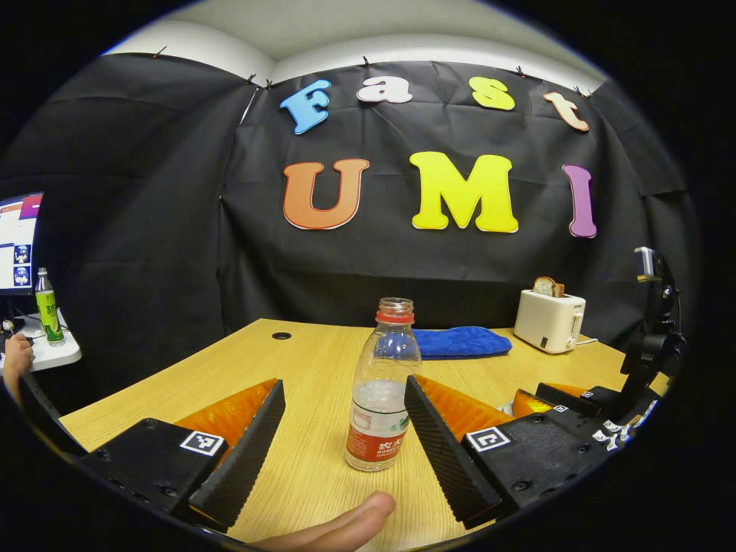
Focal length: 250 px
the spot at pixel column 388, row 425 distance to camera = 16 centimetres
closer: the spot at pixel column 348, row 341 or the spot at pixel column 418, row 136 = the spot at pixel column 348, row 341
more remote of the spot at pixel column 524, row 310 and the spot at pixel column 307, row 193 = the spot at pixel column 307, row 193
lens-to-spot at pixel column 193, row 244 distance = 62 centimetres
sensor-to-spot at pixel column 470, row 239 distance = 66 centimetres
